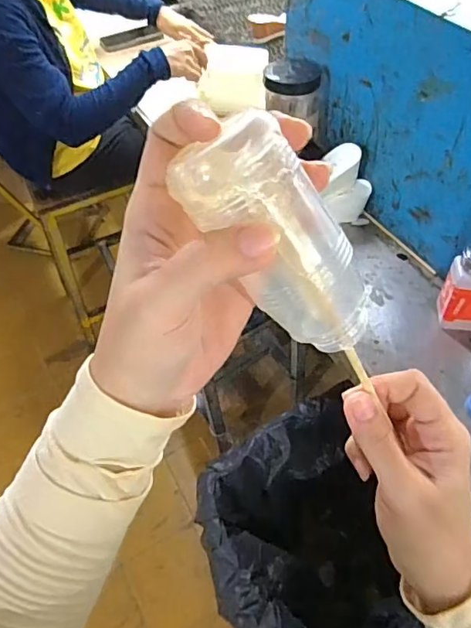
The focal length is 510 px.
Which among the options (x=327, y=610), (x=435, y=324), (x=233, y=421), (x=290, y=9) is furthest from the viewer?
(x=233, y=421)

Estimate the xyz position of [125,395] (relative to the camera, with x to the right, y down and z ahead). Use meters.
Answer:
(-0.046, 0.034, 0.223)

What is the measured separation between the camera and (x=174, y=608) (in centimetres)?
129.5

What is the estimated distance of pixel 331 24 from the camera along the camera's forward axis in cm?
74.7

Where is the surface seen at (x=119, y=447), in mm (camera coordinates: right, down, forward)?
(-53, 61, 243)

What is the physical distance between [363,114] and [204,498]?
66.7 centimetres

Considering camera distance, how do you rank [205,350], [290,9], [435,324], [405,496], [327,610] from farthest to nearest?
[327,610] → [290,9] → [435,324] → [405,496] → [205,350]

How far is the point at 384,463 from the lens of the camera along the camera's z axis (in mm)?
270

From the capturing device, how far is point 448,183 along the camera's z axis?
682 millimetres

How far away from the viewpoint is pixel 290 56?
871 mm

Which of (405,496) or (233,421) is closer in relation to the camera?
(405,496)

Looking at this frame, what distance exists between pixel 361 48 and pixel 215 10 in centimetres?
99.0

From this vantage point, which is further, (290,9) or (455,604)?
(290,9)

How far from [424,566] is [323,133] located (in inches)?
29.74

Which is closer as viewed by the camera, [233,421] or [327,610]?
[327,610]

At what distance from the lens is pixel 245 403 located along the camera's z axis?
154.4cm

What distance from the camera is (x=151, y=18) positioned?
127.9 centimetres

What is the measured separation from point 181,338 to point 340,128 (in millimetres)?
740

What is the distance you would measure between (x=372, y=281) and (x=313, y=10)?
429 mm

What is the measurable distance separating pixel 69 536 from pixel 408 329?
1.927 ft

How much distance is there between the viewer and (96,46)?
1.339 meters

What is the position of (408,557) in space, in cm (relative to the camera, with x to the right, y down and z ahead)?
(9.0, 12.6, 26.6)

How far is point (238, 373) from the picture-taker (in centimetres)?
154.5
